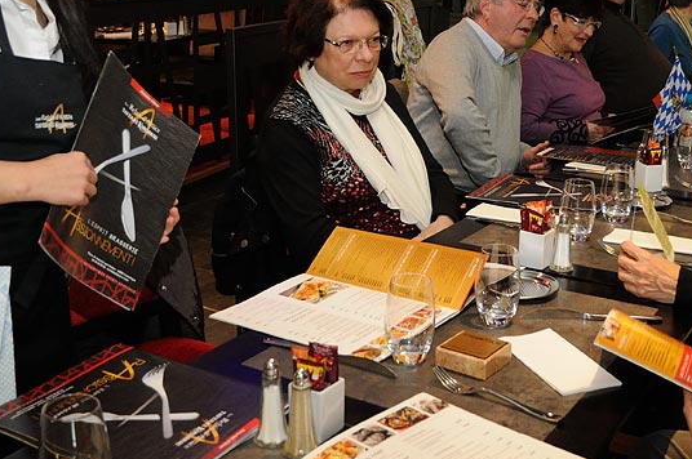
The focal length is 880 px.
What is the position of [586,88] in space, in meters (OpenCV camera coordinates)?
(1.19, -0.70, 4.23)

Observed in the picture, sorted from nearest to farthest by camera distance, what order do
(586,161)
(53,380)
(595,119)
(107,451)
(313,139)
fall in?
(107,451) < (53,380) < (313,139) < (586,161) < (595,119)

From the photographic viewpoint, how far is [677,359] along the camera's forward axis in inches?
54.6

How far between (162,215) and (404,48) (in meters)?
4.41

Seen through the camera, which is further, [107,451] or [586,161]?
[586,161]

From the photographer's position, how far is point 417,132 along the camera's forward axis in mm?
3056

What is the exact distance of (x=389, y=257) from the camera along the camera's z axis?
2017 millimetres

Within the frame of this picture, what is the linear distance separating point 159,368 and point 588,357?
0.78 meters

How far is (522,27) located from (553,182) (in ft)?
3.12

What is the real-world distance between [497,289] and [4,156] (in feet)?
3.26

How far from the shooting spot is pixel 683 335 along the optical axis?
1.83 meters

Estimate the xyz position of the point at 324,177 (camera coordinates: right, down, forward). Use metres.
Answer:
(-0.06, -0.16, 2.64)

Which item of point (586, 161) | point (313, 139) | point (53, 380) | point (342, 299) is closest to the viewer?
point (53, 380)

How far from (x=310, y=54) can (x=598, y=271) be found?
1.11 m

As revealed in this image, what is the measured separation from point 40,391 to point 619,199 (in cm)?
166

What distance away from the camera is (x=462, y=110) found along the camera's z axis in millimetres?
3499

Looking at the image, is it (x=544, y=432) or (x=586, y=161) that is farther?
(x=586, y=161)

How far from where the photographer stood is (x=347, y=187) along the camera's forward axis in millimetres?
2656

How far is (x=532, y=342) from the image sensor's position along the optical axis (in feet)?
5.59

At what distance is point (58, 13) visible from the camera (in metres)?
1.80

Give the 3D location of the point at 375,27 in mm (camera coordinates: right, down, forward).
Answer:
(90, -618, 2633)

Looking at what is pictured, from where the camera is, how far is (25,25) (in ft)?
5.56

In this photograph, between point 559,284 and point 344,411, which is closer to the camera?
point 344,411
